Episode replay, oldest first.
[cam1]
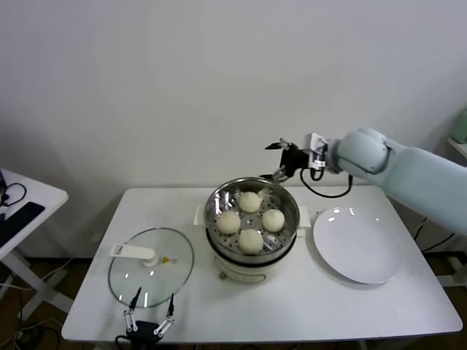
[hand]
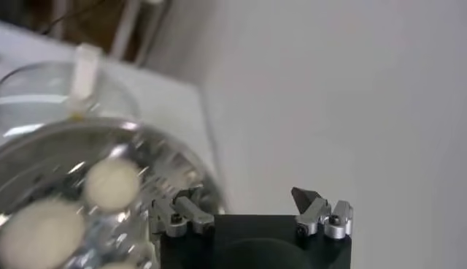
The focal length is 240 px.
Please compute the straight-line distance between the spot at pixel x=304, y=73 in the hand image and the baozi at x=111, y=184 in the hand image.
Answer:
Roughly 424 mm
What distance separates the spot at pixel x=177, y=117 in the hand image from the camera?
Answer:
Roughly 710 mm
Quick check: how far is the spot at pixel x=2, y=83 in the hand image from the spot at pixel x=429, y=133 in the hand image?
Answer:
Roughly 771 mm
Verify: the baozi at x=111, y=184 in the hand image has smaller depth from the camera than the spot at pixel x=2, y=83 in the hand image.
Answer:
Yes
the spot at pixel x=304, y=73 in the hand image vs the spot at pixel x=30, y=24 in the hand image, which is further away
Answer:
The spot at pixel x=30, y=24 in the hand image
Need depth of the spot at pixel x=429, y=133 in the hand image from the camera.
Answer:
Roughly 309 mm
